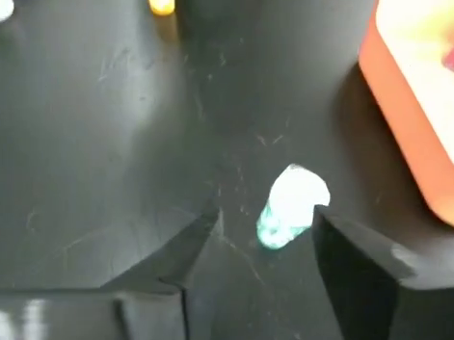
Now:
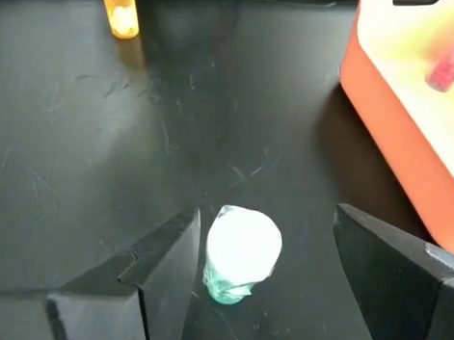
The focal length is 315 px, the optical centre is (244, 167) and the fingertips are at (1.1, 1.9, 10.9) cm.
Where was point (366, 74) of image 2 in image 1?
[381, 58]
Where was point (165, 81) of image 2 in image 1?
[198, 55]
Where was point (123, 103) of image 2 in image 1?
[162, 76]
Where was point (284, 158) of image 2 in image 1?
[303, 129]
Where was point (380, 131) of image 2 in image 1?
[390, 109]
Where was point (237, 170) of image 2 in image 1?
[261, 139]
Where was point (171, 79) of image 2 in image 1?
[203, 53]
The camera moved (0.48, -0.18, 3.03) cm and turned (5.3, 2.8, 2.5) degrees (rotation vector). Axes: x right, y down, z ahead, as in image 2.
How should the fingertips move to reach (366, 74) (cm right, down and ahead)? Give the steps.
Match in image 1: (381, 58)
Lens distortion: small, but the shift is too small to rely on once the turn is undone
Depth by eye ≈ 20.8 cm
Right of the camera ≈ 8.2 cm
Down from the camera ≈ -6.2 cm
From the fingertips = (right, down, depth) - fingertips = (8.2, -6.2, 20.8) - (1.1, 1.9, 10.9) = (7.1, -8.1, 9.9) cm
If I closed now, would that point be between the fingertips? no
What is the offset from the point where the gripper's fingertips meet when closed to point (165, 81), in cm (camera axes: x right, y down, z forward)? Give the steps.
Match in image 1: (198, 55)
Lens distortion: small
Without the rotation = (198, 55) rotated by (-5.3, -2.8, -2.5) degrees = (180, 88)
Shift in x = 180 - 165 = 15 px
Pixels from centre = 180 - 244 = -64 px
Depth = (focal length · move right - pixels from centre · move ahead) / shift = (315 · 0.48 - (-64) · 3.03) / 15 = (151.2 - (-193.92)) / 15 = 345.12 / 15 = 23.0 cm
Right of the camera = (x - centre x) · depth / focal length = (165 - 244) · 23.0 / 315 = -5.8 cm
Down from the camera = (y - centre y) · depth / focal length = (81 - 167) · 23.0 / 315 = -6.3 cm
From the fingertips = (right, down, depth) - fingertips = (-5.8, -6.3, 23.0) - (1.1, 1.9, 10.9) = (-6.9, -8.2, 12.1) cm
If I closed now, would that point be between the fingertips? no
